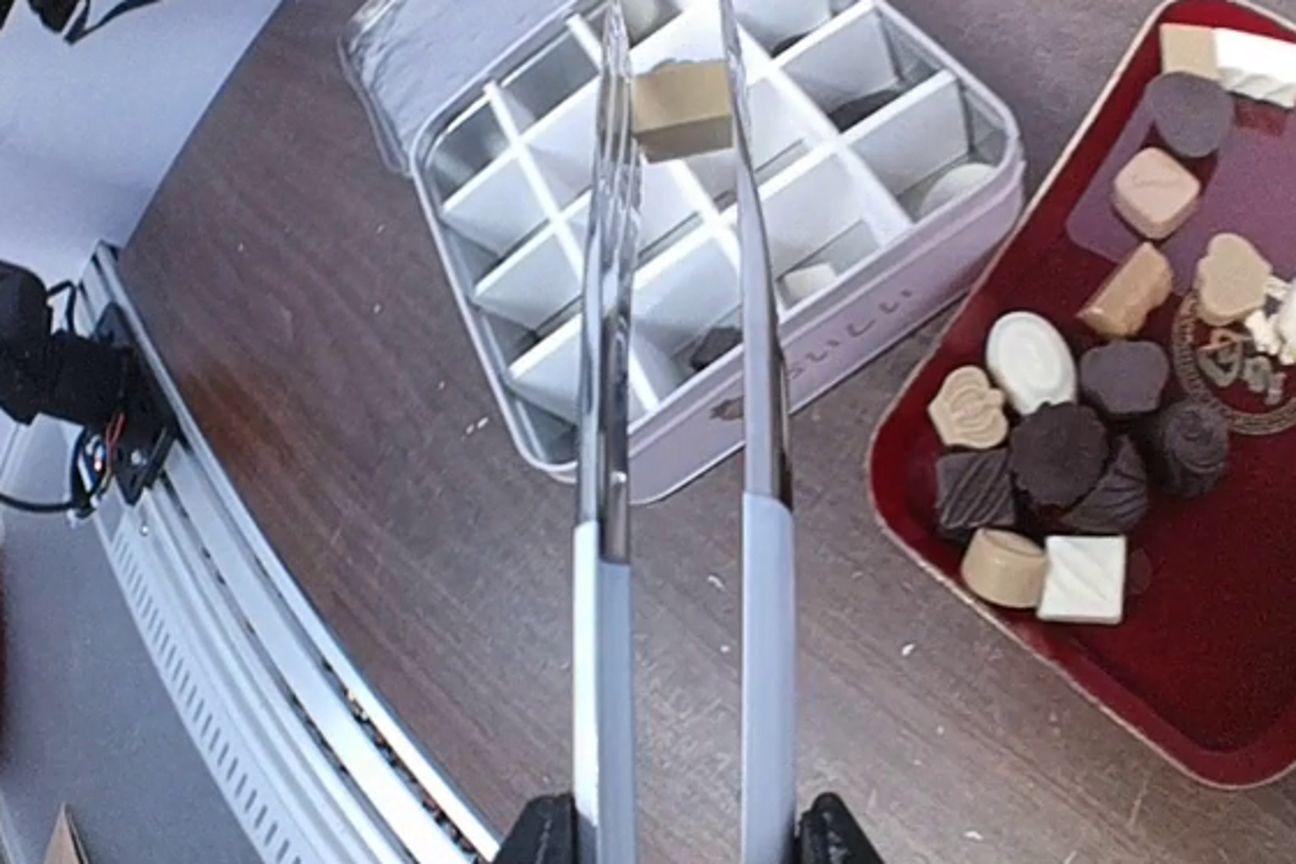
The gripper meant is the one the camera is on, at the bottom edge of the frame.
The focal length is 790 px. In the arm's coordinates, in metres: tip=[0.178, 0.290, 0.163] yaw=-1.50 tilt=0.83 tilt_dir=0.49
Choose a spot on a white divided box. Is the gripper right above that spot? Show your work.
White divided box: at (502, 162)
Spot straight below the gripper: (685, 830)
Error right in the picture ≈ -0.118 m
Error up in the picture ≈ 0.207 m
Picture right, in the arm's axes = (cos(yaw), sin(yaw)) = (cos(-1.50), sin(-1.50)) = (0.071, -0.997)
Picture up, in the arm's axes = (-sin(yaw), cos(yaw)) = (0.997, 0.071)
Move = error right · picture right + error up · picture up = -0.118 · (0.071, -0.997) + 0.207 · (0.997, 0.071) = (0.198, 0.132) m
Target = tip + move = (0.178, 0.290) + (0.198, 0.132) = (0.376, 0.422) m
Length of the move = √(0.198² + 0.132²) = 0.238 m
Lined up (within 0.02 m)? 0.238 ≥ 0.02, so no
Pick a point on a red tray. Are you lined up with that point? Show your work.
Red tray: at (1267, 587)
Spot straight below the gripper: (685, 830)
Error right in the picture ≈ 0.122 m
Error up in the picture ≈ 0.027 m
Picture right, in the arm's axes = (cos(yaw), sin(yaw)) = (cos(-1.50), sin(-1.50)) = (0.071, -0.997)
Picture up, in the arm's axes = (-sin(yaw), cos(yaw)) = (0.997, 0.071)
Move = error right · picture right + error up · picture up = 0.122 · (0.071, -0.997) + 0.027 · (0.997, 0.071) = (0.036, -0.120) m
Target = tip + move = (0.178, 0.290) + (0.036, -0.120) = (0.214, 0.170) m
Length of the move = √(0.036² + (-0.120)²) = 0.125 m
Lined up (within 0.02 m)? 0.125 ≥ 0.02, so no
